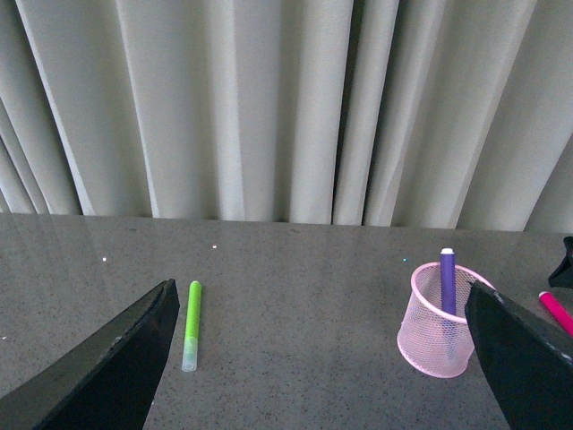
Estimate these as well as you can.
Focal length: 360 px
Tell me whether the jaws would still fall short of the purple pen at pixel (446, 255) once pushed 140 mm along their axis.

Yep.

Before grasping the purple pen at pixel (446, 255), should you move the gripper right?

Yep.

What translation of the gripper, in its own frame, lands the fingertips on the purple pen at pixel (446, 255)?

Right: 168 mm; down: 162 mm; forward: 244 mm.

